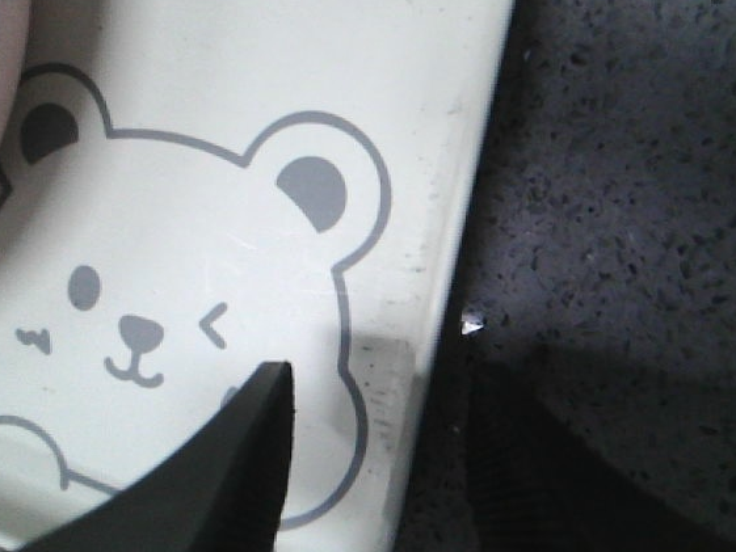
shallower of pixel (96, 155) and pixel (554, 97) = pixel (554, 97)
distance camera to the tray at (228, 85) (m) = 0.15
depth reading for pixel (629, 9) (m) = 0.12
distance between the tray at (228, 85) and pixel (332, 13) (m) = 0.03
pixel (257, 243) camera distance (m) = 0.15
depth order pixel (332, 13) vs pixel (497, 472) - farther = pixel (332, 13)
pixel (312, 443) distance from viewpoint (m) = 0.14
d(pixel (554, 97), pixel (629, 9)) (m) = 0.02
